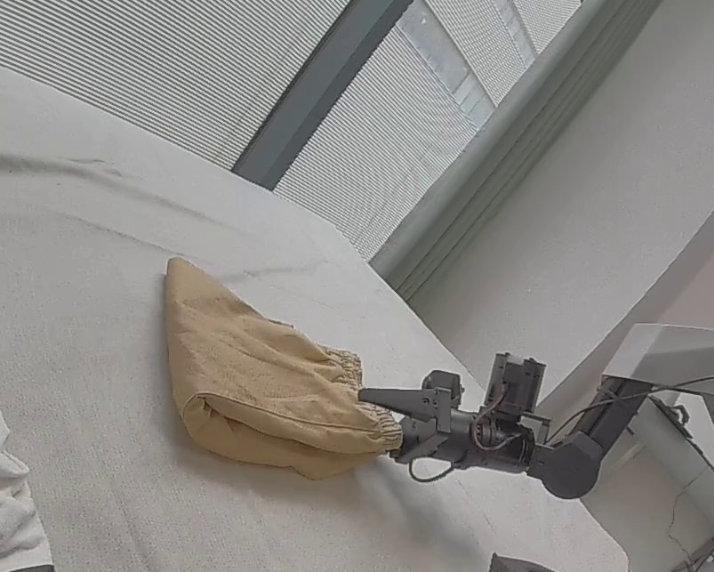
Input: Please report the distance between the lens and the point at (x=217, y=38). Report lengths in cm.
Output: 122.4 centimetres or so.
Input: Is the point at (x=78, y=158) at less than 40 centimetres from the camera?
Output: No
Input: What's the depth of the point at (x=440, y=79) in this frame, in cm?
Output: 169.9 centimetres from the camera.
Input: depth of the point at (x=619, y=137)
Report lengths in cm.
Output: Maybe 200.4 centimetres.
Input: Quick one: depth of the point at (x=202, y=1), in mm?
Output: Roughly 1130 millimetres.
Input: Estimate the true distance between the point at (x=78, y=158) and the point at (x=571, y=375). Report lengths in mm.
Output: Straight line: 2005 millimetres.
